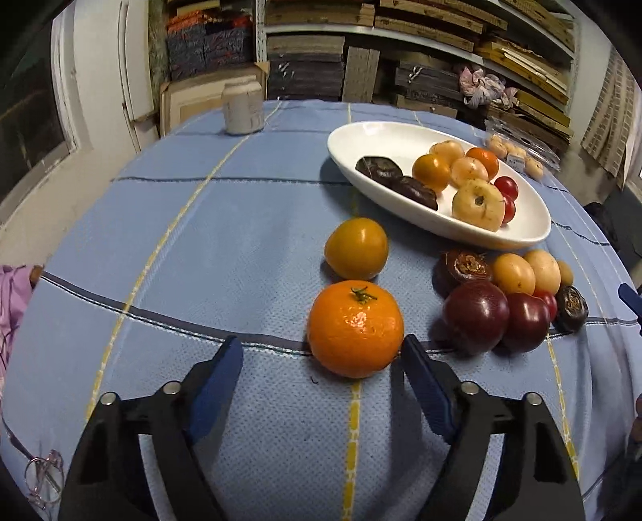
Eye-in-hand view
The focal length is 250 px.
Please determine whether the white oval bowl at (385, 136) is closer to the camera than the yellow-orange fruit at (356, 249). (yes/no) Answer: No.
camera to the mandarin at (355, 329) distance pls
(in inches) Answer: 3.9 in.
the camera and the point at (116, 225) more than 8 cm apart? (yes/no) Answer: Yes.
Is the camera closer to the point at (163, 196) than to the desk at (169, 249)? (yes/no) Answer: No.
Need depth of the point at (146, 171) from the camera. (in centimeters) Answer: 24.7 cm.
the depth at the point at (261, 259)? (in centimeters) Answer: 16.4 cm.
